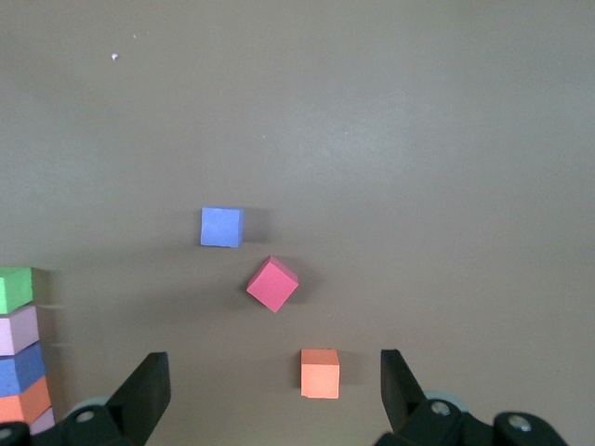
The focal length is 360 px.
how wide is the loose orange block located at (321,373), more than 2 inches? yes
